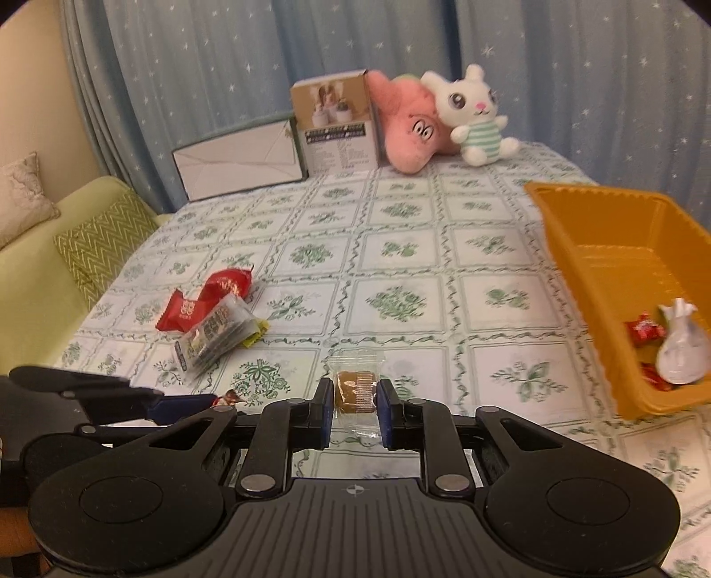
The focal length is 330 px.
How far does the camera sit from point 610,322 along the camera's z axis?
0.502ft

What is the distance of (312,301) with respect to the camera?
0.315 m

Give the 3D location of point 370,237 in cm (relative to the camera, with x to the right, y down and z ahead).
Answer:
(1.9, -8.3, 38.3)

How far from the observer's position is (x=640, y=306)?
229 mm

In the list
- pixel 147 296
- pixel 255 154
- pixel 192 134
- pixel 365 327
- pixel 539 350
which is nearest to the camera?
pixel 539 350

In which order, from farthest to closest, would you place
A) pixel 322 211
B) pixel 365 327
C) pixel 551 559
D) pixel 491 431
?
pixel 322 211, pixel 365 327, pixel 491 431, pixel 551 559

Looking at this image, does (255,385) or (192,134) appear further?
(192,134)

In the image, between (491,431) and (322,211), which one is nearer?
(491,431)

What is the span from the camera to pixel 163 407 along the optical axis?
6.63 inches

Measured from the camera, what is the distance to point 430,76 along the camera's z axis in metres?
0.460

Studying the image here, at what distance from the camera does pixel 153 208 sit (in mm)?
1274

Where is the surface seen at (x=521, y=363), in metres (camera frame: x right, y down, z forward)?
(0.122, 0.040, 0.220)

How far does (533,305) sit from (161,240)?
0.563 metres

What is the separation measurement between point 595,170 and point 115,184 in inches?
67.80

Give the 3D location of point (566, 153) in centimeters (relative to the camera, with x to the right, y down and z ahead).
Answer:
(53.5, -38.8, 64.5)

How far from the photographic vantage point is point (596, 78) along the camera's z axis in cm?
47.8

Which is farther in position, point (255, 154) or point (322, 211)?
point (255, 154)

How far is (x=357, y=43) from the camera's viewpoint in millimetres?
646

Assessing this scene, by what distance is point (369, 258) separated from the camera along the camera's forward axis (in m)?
0.353

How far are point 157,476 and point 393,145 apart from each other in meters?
0.564

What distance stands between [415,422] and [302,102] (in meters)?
0.578

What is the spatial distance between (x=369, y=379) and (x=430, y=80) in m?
0.544

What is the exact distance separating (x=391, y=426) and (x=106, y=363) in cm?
35.6
